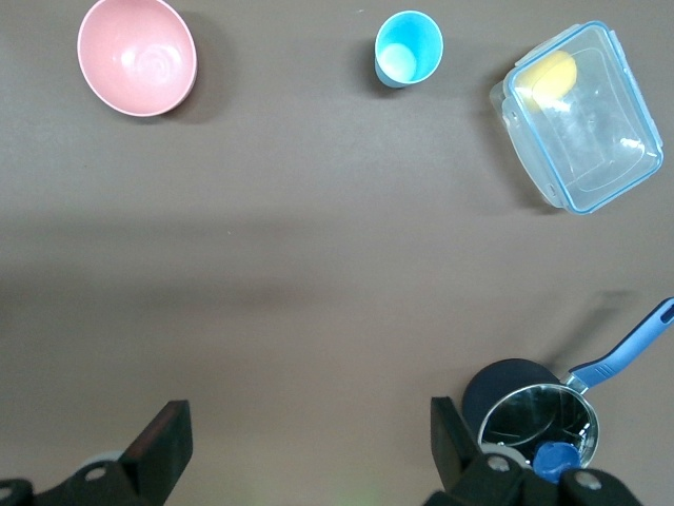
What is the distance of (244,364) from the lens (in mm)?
611

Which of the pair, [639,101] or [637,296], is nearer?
[639,101]

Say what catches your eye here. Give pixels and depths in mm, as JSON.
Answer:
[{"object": "black saucepan", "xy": [527, 417], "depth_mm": 571}]

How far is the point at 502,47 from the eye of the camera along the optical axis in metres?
0.533

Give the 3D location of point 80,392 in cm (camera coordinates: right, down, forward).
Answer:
(-39.1, 20.9, 61.0)

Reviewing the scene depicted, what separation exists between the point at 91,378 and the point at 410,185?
551 mm

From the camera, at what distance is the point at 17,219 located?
1.815 ft

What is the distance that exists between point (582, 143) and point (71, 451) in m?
0.860

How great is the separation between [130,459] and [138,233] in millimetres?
509

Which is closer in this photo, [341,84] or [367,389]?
[341,84]

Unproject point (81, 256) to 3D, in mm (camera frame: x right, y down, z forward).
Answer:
(-362, 3, 568)

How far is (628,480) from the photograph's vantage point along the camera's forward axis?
0.676 metres

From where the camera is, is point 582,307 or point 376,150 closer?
point 376,150

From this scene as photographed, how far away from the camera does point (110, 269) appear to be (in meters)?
0.573

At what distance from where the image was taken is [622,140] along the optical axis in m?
0.507

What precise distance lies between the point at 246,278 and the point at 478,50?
0.441 meters

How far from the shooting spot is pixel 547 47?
47.3 centimetres

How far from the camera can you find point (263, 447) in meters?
0.642
